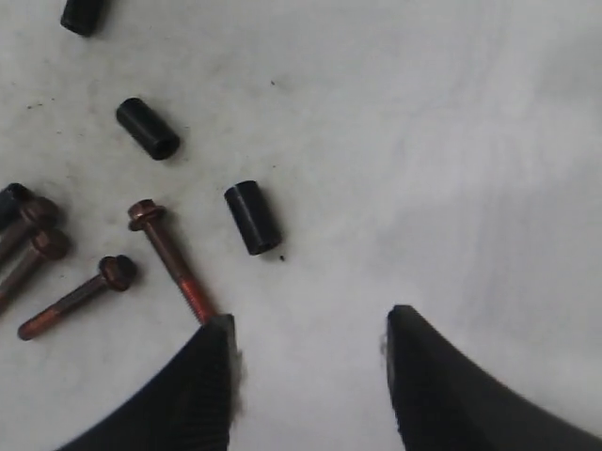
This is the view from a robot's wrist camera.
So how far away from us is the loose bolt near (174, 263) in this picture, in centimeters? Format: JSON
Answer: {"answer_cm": 23.0}
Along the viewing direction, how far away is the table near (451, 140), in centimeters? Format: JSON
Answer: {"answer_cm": 20.8}
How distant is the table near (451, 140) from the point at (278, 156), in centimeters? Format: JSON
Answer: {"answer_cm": 8.2}
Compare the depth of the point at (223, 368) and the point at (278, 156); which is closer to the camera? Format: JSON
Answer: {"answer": "point at (223, 368)"}
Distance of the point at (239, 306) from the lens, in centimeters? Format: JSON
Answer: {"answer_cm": 22.5}
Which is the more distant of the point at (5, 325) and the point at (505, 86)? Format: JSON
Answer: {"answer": "point at (5, 325)"}
